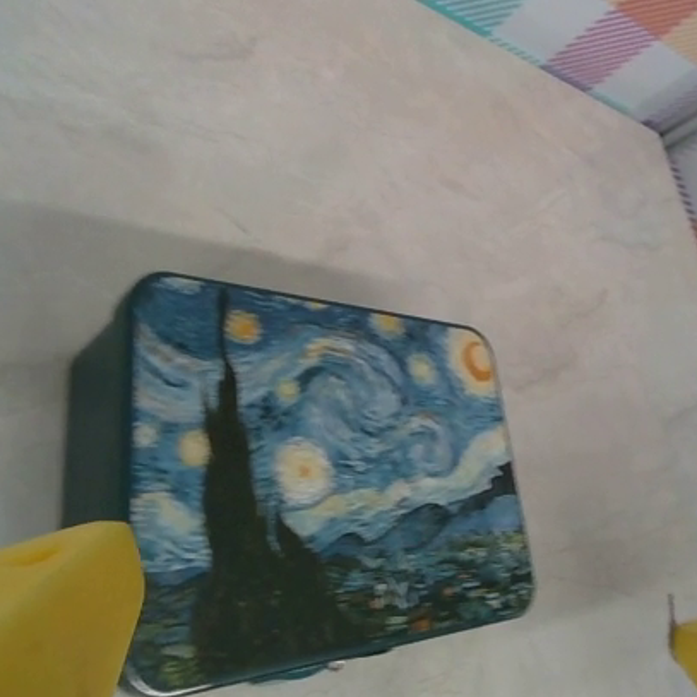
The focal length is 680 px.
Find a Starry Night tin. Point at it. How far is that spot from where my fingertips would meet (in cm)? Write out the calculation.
Where the fingertips would meet: at (424, 558), depth ≈ 9.3 cm
Starry Night tin: at (300, 454), depth ≈ 23.5 cm
Forward = object depth − fingertip depth = 23.5 − 9.3 = 14.2 cm
Right of the fingertips ≈ -4.2 cm
Down from the fingertips ≈ 1.8 cm
Straight-line distance = √(forward² + right² + down²) = √(14.2² + (-4.2)² + 1.8²) = 14.9 cm
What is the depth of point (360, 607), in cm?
22.8
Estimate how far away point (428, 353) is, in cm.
29.7
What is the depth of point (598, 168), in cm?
67.8
